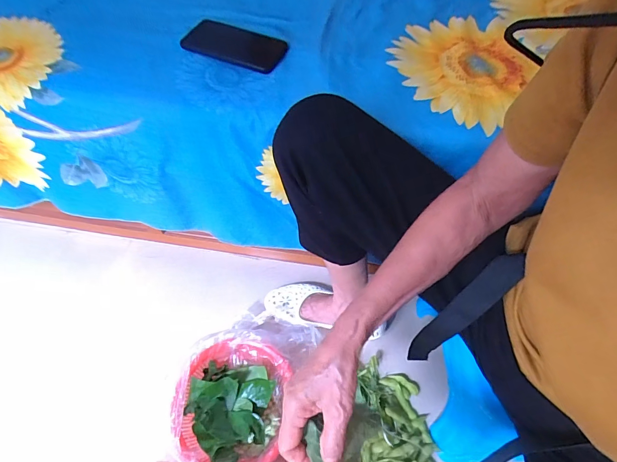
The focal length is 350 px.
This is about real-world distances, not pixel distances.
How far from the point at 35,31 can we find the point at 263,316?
610mm

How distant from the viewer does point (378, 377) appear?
626 millimetres

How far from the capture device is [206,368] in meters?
0.60

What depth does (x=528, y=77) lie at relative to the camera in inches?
19.05

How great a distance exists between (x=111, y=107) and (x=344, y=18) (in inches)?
15.26

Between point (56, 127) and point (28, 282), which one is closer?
point (56, 127)

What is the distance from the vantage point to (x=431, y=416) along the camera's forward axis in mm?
598

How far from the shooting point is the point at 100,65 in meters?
0.53

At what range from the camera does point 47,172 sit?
60.4 centimetres

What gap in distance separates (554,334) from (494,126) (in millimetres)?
279

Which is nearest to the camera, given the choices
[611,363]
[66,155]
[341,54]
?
[611,363]

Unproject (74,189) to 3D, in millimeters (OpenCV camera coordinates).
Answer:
(-425, -75, 631)

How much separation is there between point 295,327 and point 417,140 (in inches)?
15.18

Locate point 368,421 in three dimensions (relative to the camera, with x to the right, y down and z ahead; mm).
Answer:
(61, 194, 353)

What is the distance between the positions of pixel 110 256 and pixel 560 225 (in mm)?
834

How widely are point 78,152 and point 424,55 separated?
0.56m

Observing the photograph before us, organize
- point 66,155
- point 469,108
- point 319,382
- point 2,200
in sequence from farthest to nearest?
point 2,200
point 66,155
point 469,108
point 319,382

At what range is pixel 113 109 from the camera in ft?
1.64

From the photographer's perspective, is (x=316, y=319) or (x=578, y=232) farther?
(x=316, y=319)

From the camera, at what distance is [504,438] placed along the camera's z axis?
0.47 m

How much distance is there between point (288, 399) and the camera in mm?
313

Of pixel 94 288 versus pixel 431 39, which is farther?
pixel 94 288

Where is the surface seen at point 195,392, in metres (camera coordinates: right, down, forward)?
(-0.177, 0.253, 0.544)
